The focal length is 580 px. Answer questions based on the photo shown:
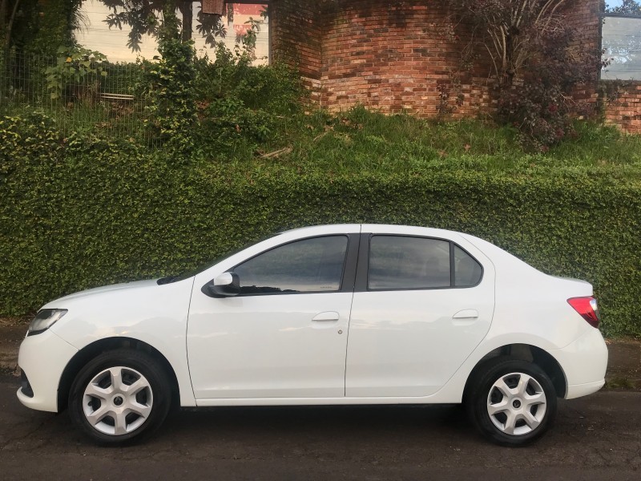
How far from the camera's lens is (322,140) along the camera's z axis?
9.09 metres

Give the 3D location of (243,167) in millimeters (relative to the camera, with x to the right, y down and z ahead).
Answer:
(-1005, -963, 7551)

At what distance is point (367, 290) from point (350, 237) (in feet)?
1.46

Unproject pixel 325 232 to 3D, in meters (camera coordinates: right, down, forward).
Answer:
(0.04, -0.06, 4.39)

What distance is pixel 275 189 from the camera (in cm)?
720

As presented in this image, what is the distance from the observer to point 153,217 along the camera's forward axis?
7.26m

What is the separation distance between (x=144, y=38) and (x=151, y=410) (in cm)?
839

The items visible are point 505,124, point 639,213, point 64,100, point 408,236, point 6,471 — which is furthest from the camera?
point 505,124

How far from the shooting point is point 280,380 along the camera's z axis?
13.3 feet

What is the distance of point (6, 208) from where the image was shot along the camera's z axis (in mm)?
7113

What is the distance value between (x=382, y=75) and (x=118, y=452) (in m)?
8.27

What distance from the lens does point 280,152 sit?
8.53 m

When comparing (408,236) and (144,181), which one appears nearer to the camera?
(408,236)

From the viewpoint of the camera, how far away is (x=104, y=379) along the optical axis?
13.3ft

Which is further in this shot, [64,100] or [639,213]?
[64,100]

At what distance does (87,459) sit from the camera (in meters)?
3.88

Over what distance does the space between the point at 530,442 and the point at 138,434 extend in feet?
9.29

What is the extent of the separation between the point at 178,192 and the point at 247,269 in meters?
3.38

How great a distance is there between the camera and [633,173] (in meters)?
7.46

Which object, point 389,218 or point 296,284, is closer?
point 296,284

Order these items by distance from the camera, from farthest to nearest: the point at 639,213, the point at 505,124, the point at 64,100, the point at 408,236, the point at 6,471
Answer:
the point at 505,124
the point at 64,100
the point at 639,213
the point at 408,236
the point at 6,471

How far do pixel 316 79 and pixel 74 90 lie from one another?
14.3ft

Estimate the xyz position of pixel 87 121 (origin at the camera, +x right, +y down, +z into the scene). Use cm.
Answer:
(-315, -161, 777)
